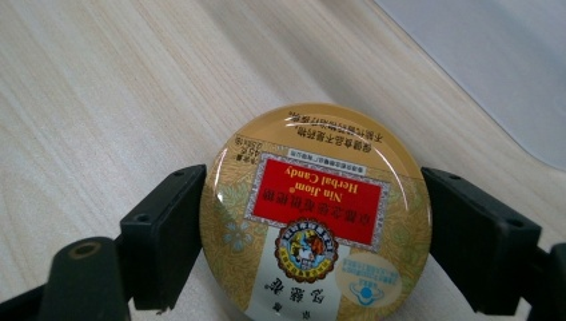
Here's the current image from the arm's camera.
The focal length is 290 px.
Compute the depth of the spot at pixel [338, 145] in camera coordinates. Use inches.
Roughly 3.6in.
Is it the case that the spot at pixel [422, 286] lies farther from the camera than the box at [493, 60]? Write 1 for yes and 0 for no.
0
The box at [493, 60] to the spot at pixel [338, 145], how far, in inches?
Roughly 3.5in.
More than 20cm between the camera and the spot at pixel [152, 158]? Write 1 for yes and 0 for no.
0
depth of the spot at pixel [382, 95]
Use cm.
Roughly 12.1cm.
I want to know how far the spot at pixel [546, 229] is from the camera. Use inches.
Roughly 4.3in.
